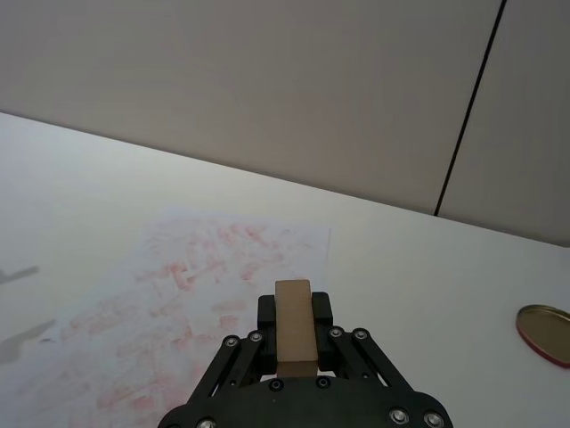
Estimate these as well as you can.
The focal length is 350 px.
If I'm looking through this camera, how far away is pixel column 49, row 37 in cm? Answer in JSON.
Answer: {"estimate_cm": 57}
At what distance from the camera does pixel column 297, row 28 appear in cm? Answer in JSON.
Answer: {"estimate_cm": 44}
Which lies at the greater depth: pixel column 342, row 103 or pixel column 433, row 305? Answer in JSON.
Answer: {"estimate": "pixel column 342, row 103"}
